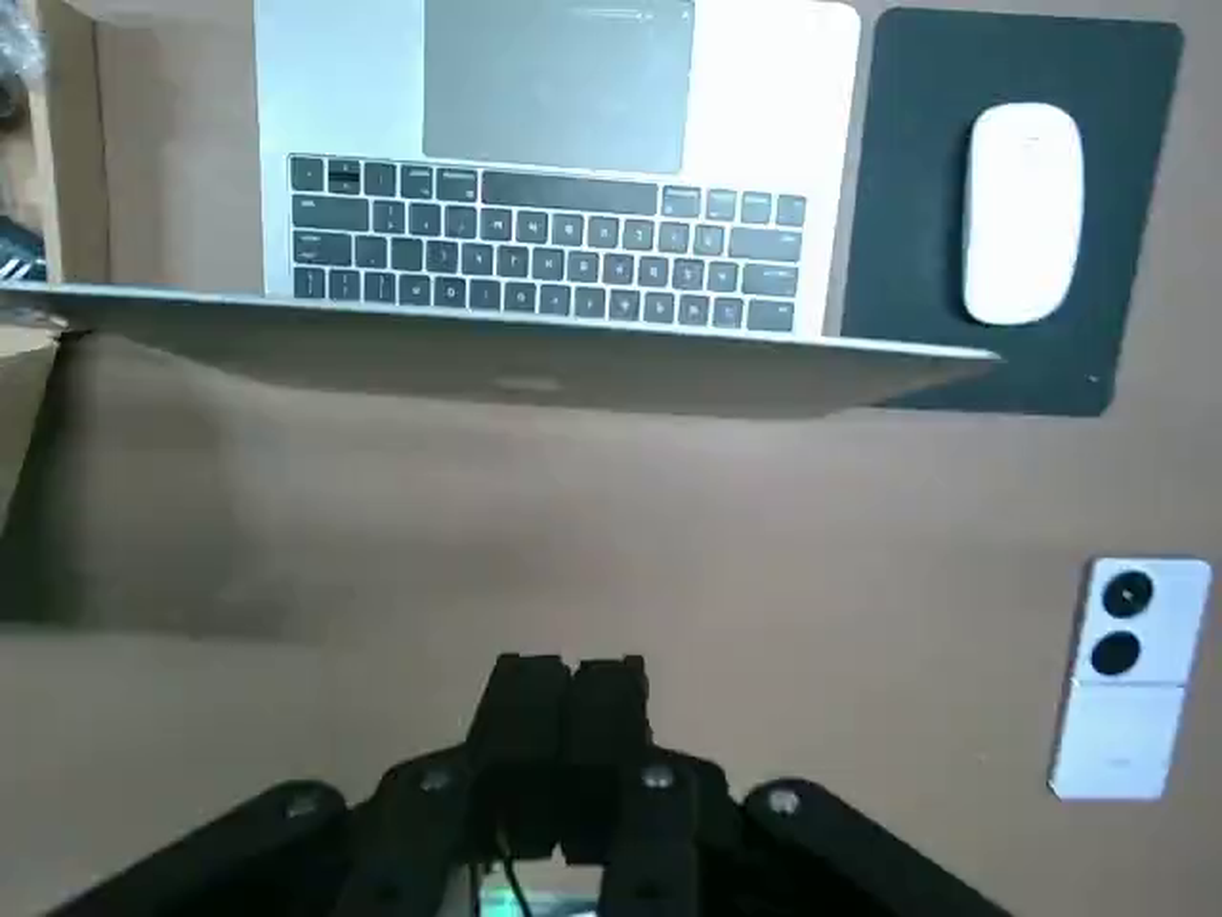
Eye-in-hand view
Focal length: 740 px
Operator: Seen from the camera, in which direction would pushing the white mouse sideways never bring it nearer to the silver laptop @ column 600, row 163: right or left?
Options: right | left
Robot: right
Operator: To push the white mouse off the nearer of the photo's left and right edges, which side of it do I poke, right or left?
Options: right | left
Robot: left
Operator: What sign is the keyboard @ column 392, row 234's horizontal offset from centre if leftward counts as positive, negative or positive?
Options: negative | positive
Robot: positive
